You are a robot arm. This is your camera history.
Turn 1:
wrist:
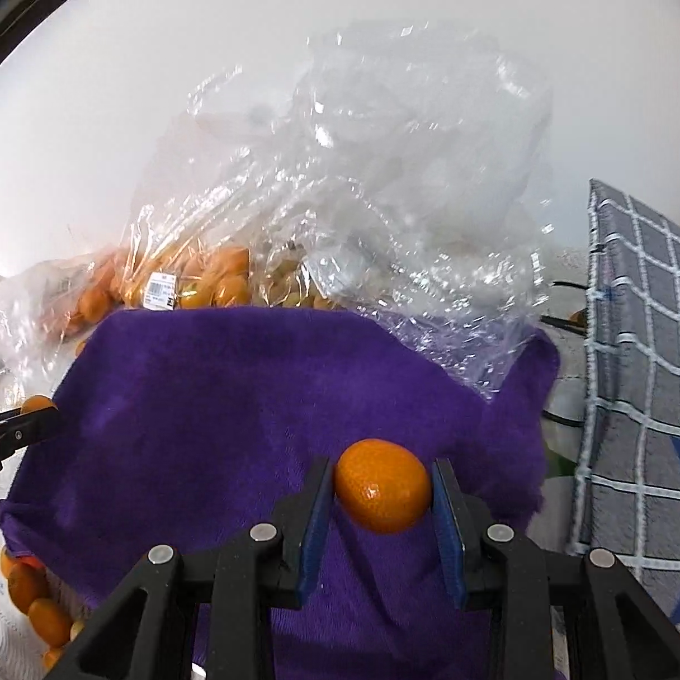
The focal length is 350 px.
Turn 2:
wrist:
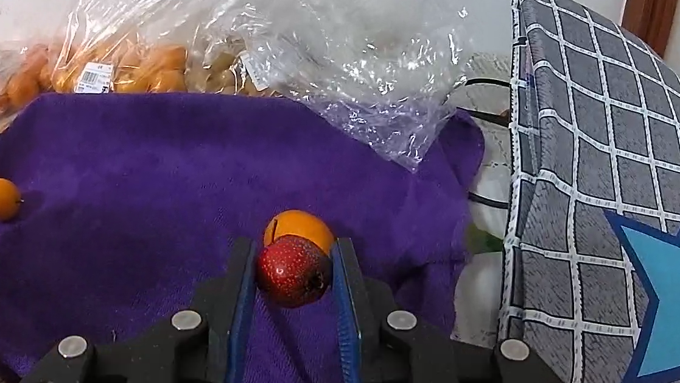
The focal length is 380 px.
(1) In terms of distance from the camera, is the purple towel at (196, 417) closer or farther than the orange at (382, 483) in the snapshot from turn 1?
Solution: Farther
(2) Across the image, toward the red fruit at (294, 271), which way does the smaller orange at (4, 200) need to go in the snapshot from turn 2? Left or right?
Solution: Right
